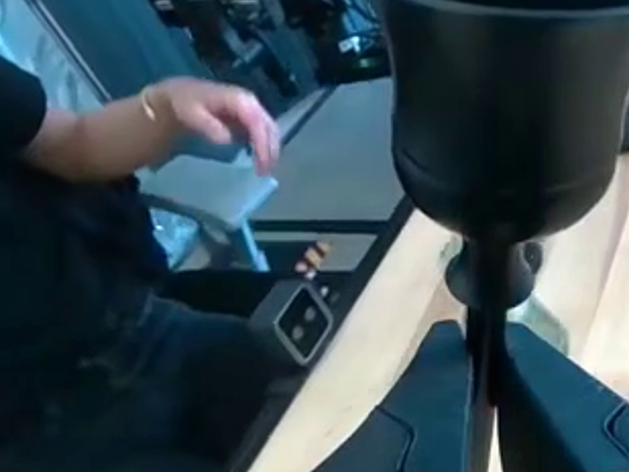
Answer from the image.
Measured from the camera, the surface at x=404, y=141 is 0.088 meters away.
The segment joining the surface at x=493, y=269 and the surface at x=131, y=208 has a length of 0.873 meters.
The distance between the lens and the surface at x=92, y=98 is 2.484 meters.
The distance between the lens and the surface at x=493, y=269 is 0.091 meters.
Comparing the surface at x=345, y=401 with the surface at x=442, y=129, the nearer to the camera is the surface at x=442, y=129.
